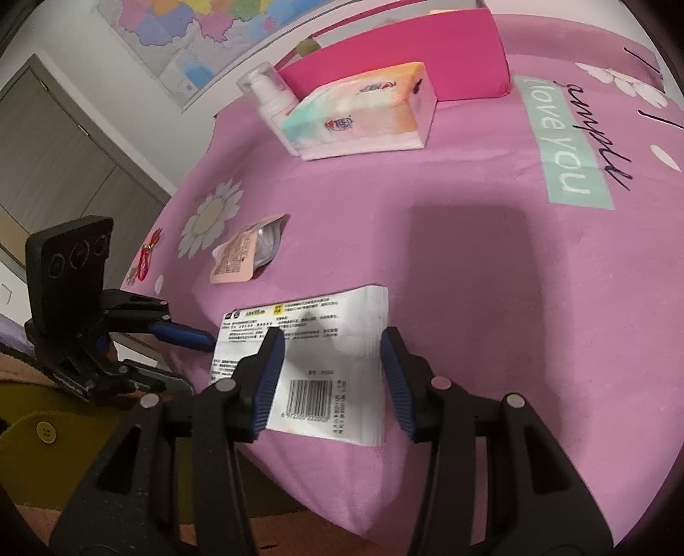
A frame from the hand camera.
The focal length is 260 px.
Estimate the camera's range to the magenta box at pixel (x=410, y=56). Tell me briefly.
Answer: 17.7 cm.
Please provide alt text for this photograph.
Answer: A robotic gripper is positioned over a packet with a barcode on a table covered with a floral cloth, with a tissue pack and a pump bottle in the background.
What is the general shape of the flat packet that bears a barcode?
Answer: Roughly rectangular
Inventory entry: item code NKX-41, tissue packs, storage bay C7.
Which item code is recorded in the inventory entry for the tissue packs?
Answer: The item code recorded for the tissue packs is NKX-41.
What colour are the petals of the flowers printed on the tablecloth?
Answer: The petals of the printed flowers are white.
